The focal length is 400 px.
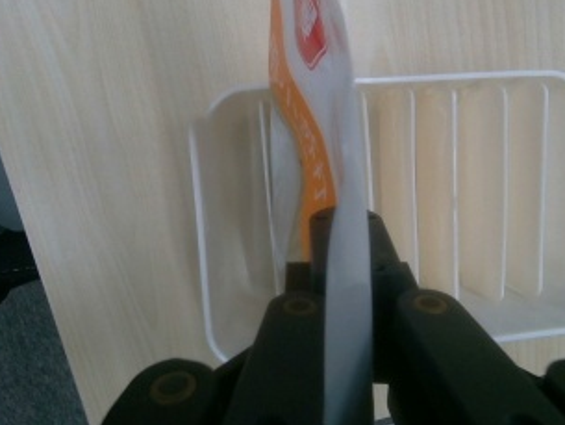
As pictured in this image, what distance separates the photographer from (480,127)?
0.228 m

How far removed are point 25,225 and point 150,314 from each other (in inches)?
3.97

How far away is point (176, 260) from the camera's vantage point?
11.19 inches

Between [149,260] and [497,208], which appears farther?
[149,260]

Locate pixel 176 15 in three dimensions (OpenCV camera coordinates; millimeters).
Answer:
(-67, -125, 259)

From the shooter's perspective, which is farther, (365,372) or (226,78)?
(226,78)

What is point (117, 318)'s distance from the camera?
288mm

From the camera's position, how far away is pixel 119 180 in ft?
0.896

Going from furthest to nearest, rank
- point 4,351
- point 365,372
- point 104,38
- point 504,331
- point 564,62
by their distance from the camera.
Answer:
point 4,351
point 564,62
point 104,38
point 504,331
point 365,372

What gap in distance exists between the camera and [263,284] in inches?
11.34

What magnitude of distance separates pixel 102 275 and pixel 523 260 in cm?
27.3

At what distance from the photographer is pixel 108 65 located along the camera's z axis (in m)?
0.261

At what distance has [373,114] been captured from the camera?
25.4cm

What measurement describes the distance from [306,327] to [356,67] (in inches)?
9.42

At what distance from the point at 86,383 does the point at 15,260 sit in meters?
0.234

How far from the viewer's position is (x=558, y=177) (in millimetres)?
239

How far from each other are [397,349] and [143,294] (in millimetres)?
248

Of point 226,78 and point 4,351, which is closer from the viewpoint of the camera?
point 226,78

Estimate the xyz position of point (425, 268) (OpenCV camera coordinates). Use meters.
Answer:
(0.086, 0.033, 0.238)

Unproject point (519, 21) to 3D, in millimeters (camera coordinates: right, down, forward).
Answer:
(168, -135, 274)

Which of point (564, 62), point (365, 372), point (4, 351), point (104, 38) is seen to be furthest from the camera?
point (4, 351)

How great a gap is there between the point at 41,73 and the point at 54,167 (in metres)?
0.059

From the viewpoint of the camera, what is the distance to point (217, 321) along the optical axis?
0.199 m
